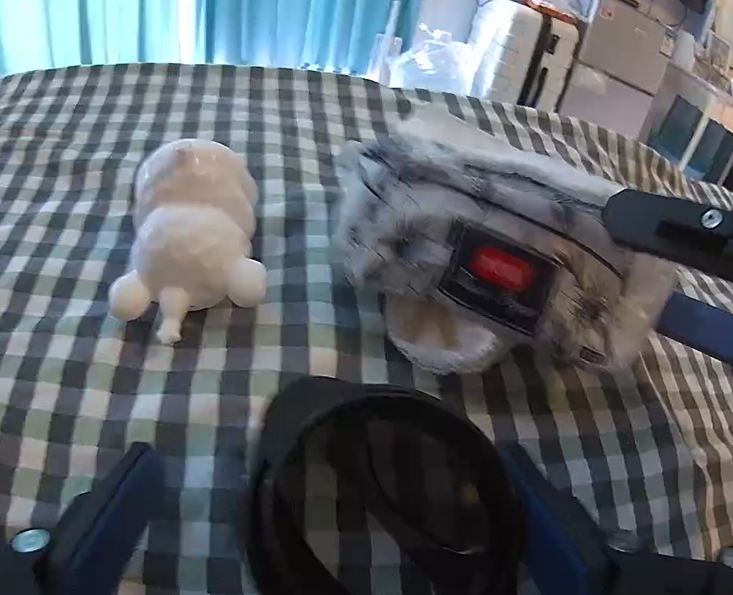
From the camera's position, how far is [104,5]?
0.947 m

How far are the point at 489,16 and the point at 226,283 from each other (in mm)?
1633

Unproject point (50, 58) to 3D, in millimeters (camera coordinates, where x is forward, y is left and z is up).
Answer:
(703, 667, 542)

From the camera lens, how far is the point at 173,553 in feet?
0.319

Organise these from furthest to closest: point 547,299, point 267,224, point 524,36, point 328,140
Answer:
point 524,36
point 328,140
point 267,224
point 547,299

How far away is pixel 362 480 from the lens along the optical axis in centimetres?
12.0

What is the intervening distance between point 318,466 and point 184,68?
0.262 metres

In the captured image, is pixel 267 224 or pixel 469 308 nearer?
pixel 469 308

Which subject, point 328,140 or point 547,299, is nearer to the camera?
point 547,299

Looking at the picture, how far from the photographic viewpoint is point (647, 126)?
163.3 cm

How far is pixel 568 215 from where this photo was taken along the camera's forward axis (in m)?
0.130

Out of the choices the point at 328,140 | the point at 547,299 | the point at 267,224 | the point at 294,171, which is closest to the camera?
the point at 547,299

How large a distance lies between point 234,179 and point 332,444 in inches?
4.08

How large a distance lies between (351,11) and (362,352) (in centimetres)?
183.3

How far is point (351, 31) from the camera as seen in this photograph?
162.4cm

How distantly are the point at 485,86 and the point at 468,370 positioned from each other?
4.917 ft

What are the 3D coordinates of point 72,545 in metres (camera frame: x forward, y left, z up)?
(0.059, 0.052, -0.045)

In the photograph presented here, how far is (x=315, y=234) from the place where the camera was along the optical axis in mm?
188

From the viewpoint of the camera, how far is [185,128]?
22.5 centimetres

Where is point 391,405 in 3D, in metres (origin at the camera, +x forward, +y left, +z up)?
(0.104, -0.006, -0.025)

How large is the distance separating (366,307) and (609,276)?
8.7 centimetres

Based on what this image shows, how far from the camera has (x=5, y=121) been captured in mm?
198

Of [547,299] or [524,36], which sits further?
[524,36]
